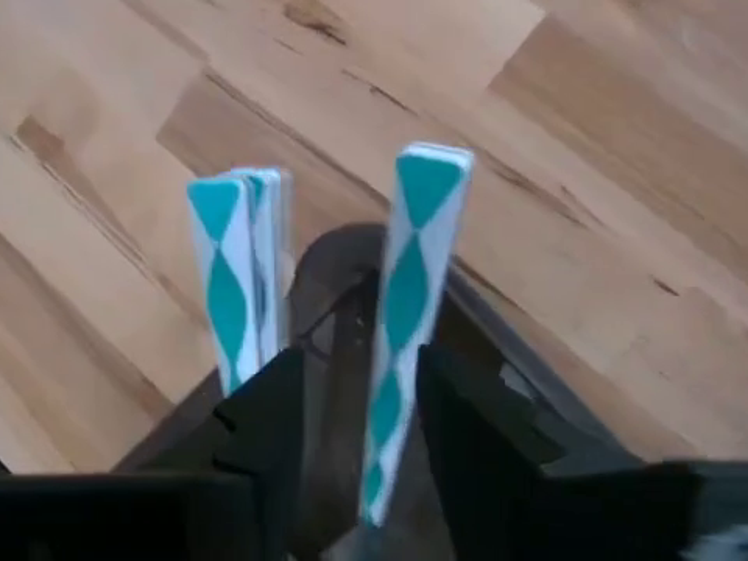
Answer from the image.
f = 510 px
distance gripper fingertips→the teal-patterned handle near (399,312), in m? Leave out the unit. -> 0.016
